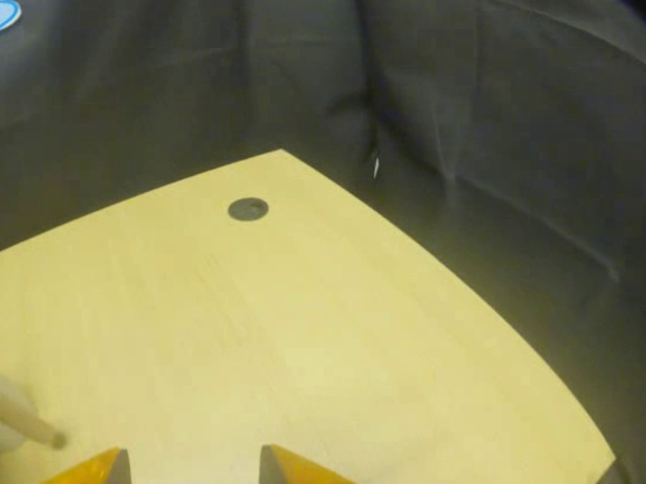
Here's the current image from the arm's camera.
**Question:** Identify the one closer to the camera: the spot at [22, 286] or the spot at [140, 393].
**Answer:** the spot at [140, 393]

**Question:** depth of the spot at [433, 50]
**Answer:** around 484 mm

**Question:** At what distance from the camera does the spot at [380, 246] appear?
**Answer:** around 439 mm

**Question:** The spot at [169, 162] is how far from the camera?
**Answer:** around 597 mm

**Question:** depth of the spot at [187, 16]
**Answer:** around 479 mm

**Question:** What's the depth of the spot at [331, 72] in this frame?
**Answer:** around 628 mm

